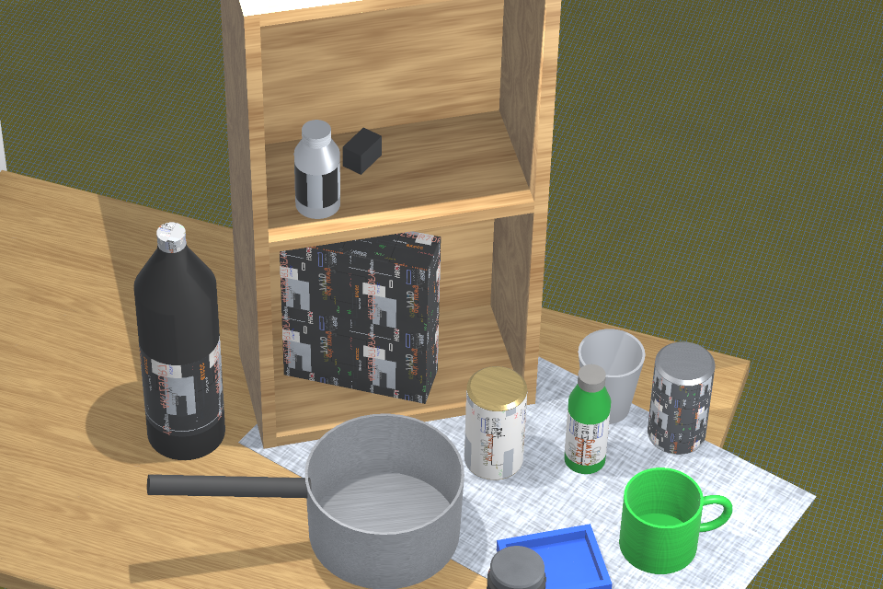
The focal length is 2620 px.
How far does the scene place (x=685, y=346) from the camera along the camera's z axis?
2890 mm

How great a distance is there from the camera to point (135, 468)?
2.913 meters

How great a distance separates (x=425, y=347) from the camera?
9.516 ft

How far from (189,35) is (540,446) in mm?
1667

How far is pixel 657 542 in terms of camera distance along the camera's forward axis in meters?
2.782

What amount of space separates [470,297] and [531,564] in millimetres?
479

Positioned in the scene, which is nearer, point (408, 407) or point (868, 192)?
point (408, 407)

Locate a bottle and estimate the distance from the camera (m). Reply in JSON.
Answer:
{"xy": [179, 349], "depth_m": 2.795}

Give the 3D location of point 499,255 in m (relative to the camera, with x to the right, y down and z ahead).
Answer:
(0.067, -0.045, 2.982)

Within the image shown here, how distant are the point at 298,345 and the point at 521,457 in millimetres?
283

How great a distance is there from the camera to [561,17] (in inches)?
175.34

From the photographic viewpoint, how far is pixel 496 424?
2.839m

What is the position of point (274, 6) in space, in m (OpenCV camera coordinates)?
(-0.160, -0.275, 2.505)

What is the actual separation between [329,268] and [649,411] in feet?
1.305

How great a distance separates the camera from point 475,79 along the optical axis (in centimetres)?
282.5

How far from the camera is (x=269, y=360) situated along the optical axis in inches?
111.65

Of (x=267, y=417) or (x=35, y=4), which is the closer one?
(x=267, y=417)

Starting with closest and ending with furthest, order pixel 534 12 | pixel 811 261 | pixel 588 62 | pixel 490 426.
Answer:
pixel 534 12 < pixel 490 426 < pixel 811 261 < pixel 588 62
